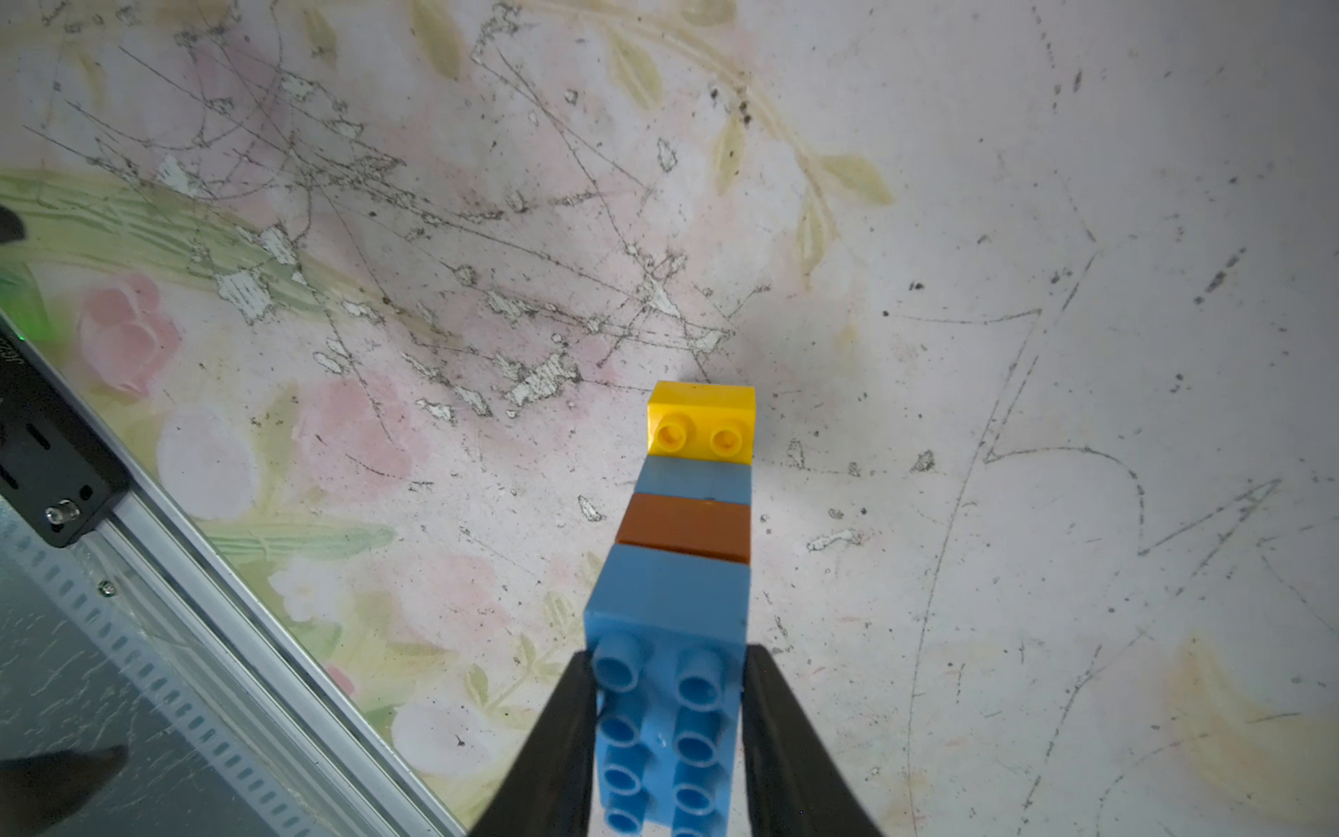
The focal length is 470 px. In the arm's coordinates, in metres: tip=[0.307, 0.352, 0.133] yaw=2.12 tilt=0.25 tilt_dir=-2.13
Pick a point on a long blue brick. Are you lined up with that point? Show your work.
Long blue brick: pixel (668, 602)
Spot straight below the gripper: (666, 679)
Offset right in the picture ≈ 0.000 m
Offset up in the picture ≈ 0.017 m
Picture right, in the arm's axes = (cos(yaw), sin(yaw)) = (cos(2.12), sin(2.12)) = (-0.522, 0.853)
Picture up, in the arm's axes = (-sin(yaw), cos(yaw)) = (-0.853, -0.522)
Move = offset right · picture right + offset up · picture up = 0.000 · (-0.522, 0.853) + 0.017 · (-0.853, -0.522) = (-0.015, -0.009) m
New position = tip + move = (0.307, 0.352) + (-0.015, -0.009) = (0.292, 0.343) m
Distance to move = √((-0.015)² + (-0.009)²) = 0.017 m
Lined up (within 0.02 m)? 0.017 < 0.02, so yes
